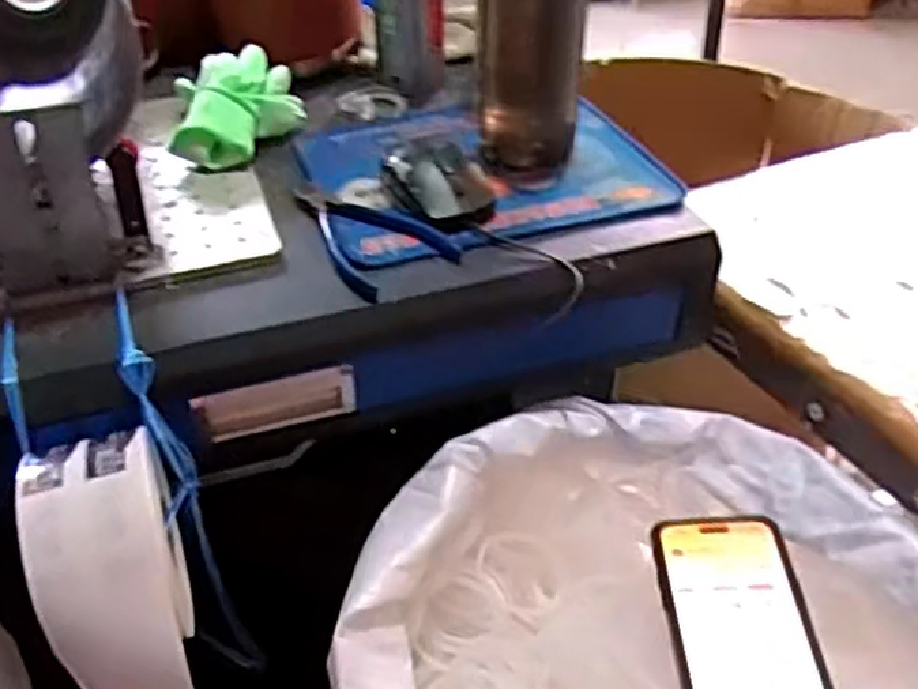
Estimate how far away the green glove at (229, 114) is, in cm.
75.7
